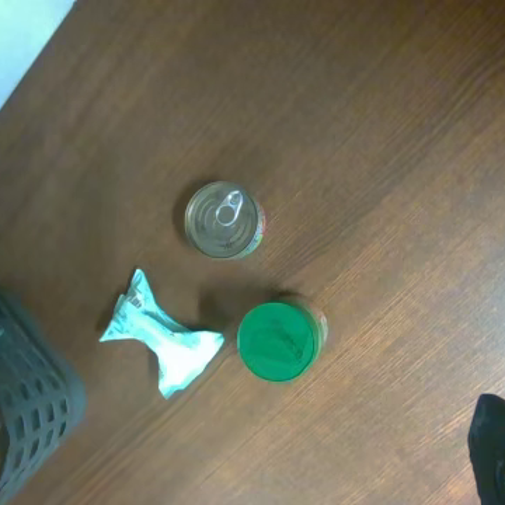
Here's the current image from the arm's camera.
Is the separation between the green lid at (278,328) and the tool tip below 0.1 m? No
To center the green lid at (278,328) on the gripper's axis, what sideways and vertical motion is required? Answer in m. right 0.029 and down 0.141
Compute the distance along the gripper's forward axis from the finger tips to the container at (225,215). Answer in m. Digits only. 0.345
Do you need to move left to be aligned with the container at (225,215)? Yes
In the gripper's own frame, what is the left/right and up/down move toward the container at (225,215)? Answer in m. left 0.018 and down 0.081
